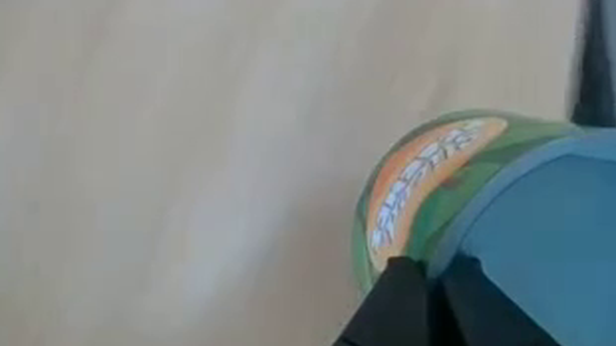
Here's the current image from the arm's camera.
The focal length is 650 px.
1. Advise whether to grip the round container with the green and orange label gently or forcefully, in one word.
Gently
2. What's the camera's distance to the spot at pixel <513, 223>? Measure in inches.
4.6
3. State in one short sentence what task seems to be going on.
The gripper seems to be grasping or moving a round container with a colourful label.
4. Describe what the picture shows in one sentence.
A blurry close-up shows a round container with a green and orange label and a blue end, next to dark gripper fingers over a pale surface.
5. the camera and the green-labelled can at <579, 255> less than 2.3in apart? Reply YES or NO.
NO
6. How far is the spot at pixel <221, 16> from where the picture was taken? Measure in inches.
7.8
